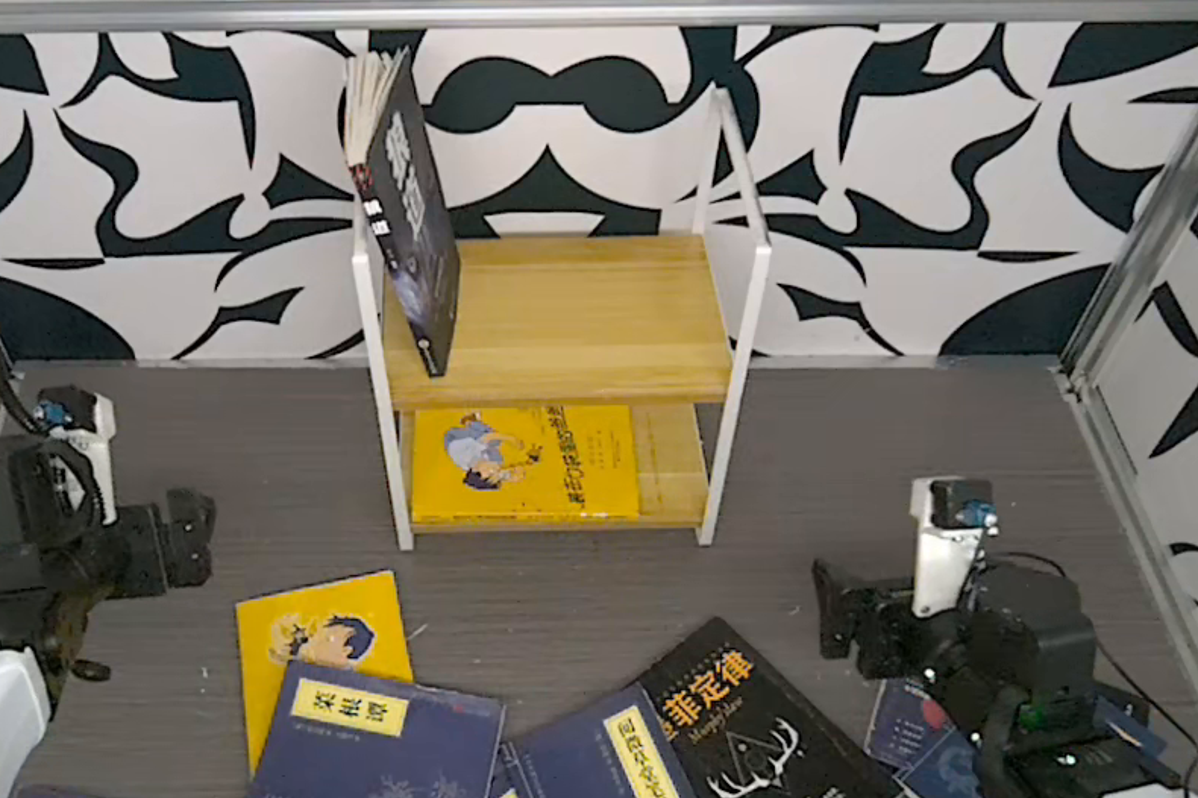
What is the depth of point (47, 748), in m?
0.600
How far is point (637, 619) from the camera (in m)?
1.047
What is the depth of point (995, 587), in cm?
66.8
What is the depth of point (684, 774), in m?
0.909
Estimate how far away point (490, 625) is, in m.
1.029
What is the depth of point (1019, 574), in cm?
67.6
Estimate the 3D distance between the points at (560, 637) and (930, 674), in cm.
35.9
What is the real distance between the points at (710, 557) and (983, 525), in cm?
38.5
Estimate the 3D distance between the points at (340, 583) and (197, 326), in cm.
39.8
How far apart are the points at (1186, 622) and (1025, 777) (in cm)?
58.8
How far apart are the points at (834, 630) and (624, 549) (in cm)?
31.4
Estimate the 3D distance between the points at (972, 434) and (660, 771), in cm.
57.8
